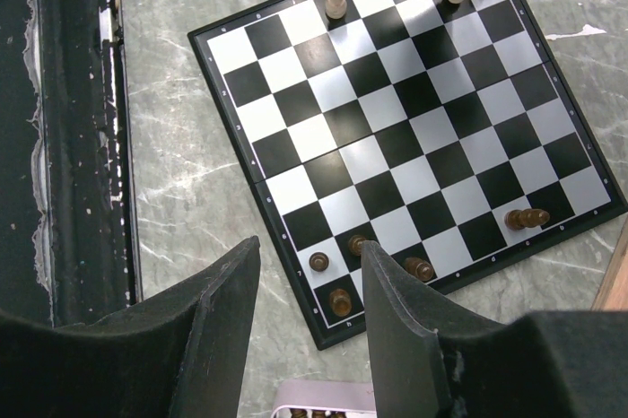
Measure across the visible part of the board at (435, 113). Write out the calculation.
Actual size ≈ 27.9 cm
Edge pixels: (253, 192), (555, 62)
Size in the image = √((555 − 253)² + (192 − 62)²) = 329 px
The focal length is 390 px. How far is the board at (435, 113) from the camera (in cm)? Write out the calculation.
Depth = focal length × actual size ÷ size in the image = 390 × 27.9 ÷ 329 = 33.1 cm
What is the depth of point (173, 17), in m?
0.344
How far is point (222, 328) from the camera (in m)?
0.093
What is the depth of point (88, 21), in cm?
34.2
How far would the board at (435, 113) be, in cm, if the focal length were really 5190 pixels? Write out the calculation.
Depth = focal length × actual size ÷ size in the image = 5190 × 27.9 ÷ 329 = 440.1 cm
